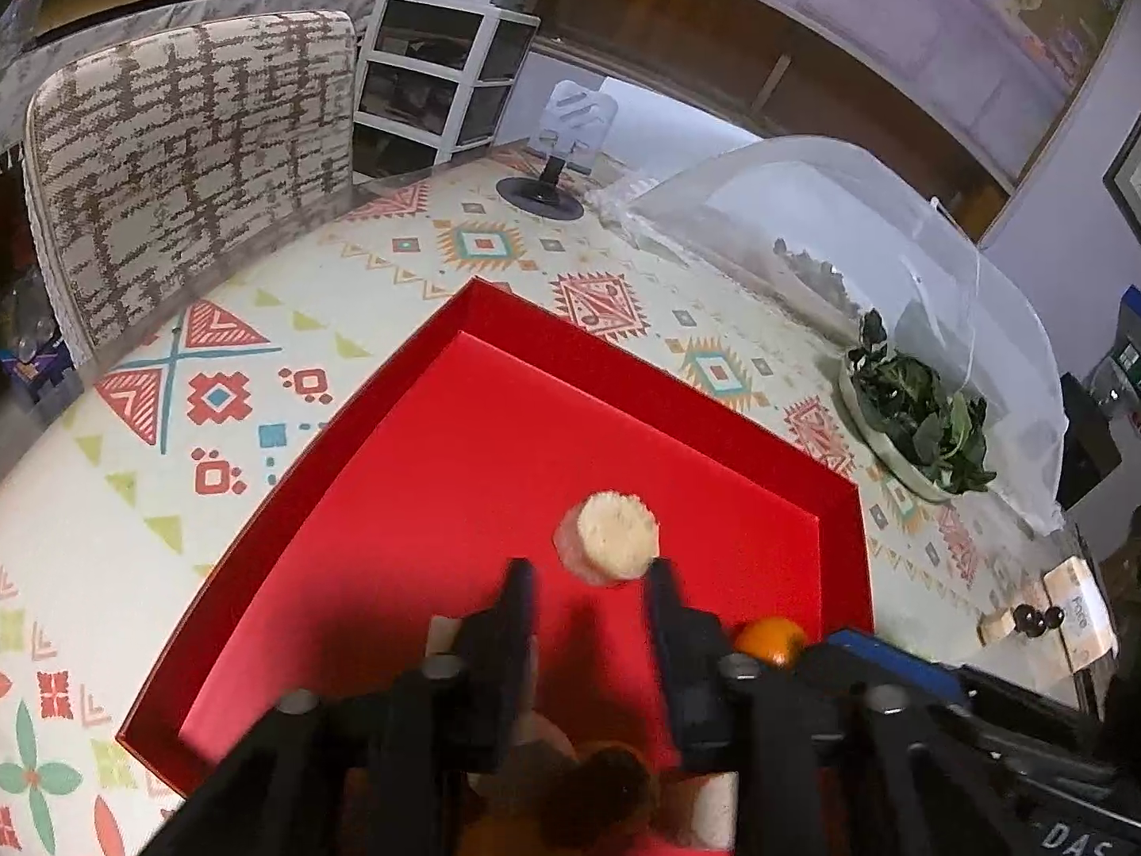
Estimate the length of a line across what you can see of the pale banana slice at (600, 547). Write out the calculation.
Physical span ≈ 3.7 cm
Opposite edges: (572, 573), (646, 507)
Span in pixels = √((646 − 572)² + (573 − 507)²) = 99 px
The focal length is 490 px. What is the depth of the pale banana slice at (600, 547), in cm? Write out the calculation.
Depth = focal length × physical span / span in pixels = 490 × 3.7 / 99 = 18.3 cm
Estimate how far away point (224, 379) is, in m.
0.169
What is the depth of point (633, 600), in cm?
18.6
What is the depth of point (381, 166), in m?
1.194
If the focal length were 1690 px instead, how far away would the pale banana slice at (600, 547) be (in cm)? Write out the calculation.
Depth = focal length × physical span / span in pixels = 1690 × 3.7 / 99 = 63.2 cm
